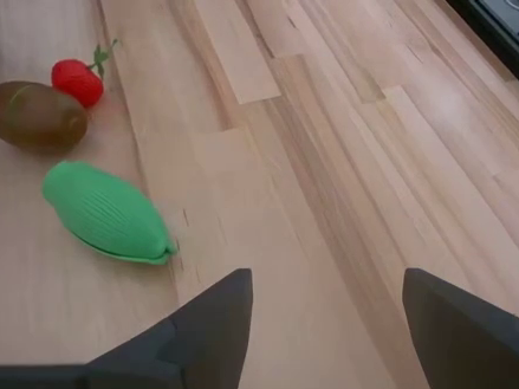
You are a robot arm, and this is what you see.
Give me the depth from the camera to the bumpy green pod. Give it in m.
0.238 m
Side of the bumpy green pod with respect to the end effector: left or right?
Left
